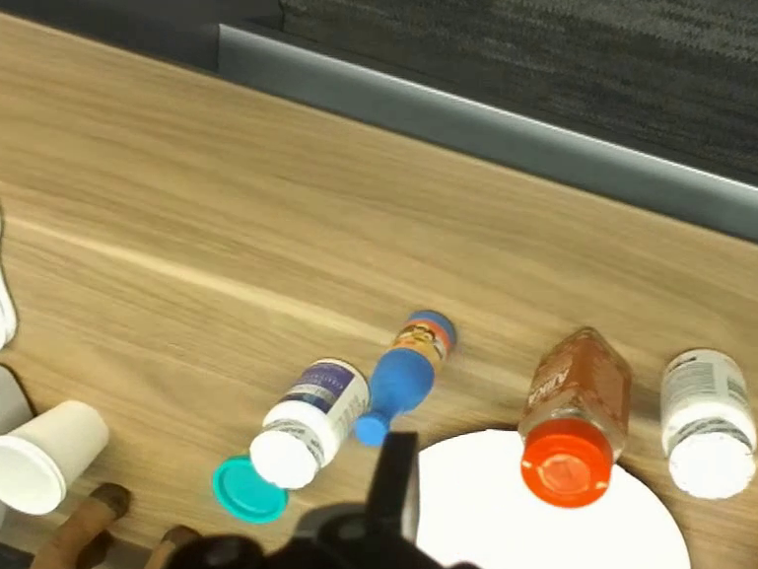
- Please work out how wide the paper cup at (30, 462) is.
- Approx. 2.0 inches.
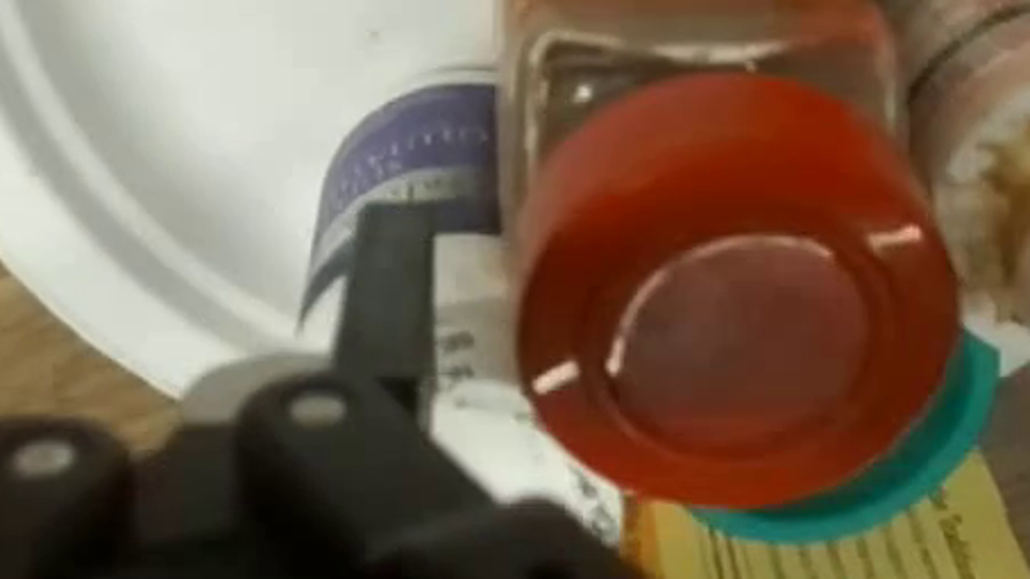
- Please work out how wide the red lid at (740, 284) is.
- Approx. 1.6 inches.
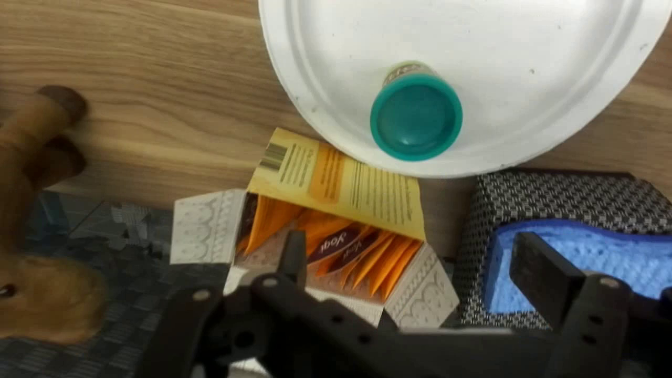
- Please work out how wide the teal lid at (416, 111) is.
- Approx. 1.9 inches.
